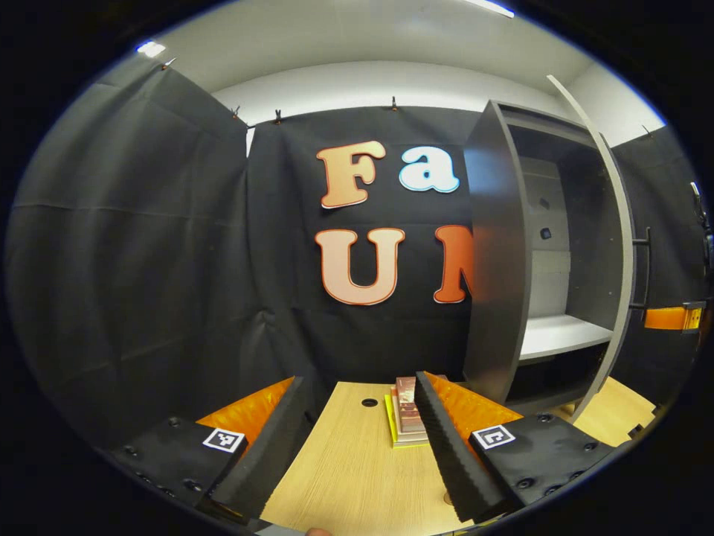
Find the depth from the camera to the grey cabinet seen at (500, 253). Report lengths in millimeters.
477

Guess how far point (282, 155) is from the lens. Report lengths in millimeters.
875

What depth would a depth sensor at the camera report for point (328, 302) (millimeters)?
880

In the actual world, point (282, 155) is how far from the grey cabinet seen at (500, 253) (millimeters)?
908

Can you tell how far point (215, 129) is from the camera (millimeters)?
632

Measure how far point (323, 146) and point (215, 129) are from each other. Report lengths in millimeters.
455

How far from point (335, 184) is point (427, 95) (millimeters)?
704

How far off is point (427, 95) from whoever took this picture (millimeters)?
810

